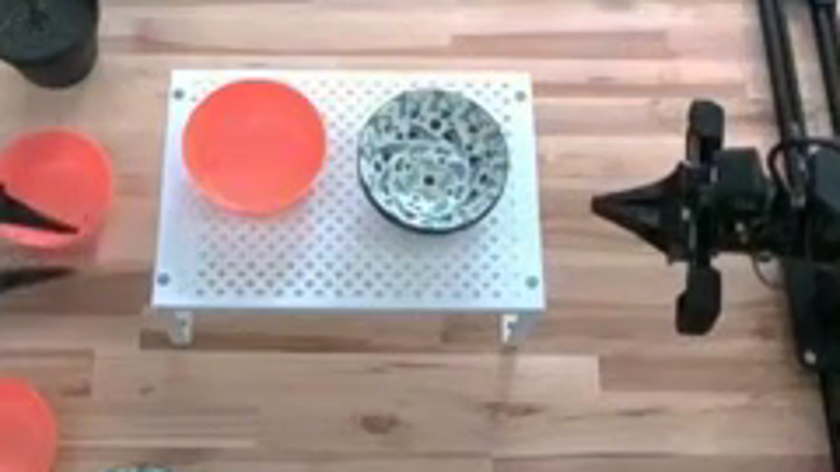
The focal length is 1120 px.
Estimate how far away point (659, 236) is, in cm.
91.5
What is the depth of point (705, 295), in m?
0.842
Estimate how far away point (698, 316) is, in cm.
85.4
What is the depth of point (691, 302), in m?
0.842
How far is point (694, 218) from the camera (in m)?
0.902
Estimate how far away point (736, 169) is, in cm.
83.4
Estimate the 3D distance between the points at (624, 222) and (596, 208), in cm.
2.5
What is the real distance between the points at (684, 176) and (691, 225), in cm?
4.0
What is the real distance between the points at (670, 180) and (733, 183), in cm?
7.5
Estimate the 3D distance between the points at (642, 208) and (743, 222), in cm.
9.7
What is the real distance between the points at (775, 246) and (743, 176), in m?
0.085
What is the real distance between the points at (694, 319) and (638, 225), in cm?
9.1
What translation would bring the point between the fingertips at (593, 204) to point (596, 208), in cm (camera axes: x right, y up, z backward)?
0.2, -0.3, 0.6
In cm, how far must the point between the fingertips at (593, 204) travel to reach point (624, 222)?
2.9
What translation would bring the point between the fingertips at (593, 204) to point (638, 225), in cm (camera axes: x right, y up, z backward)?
3.5, -1.7, 1.0
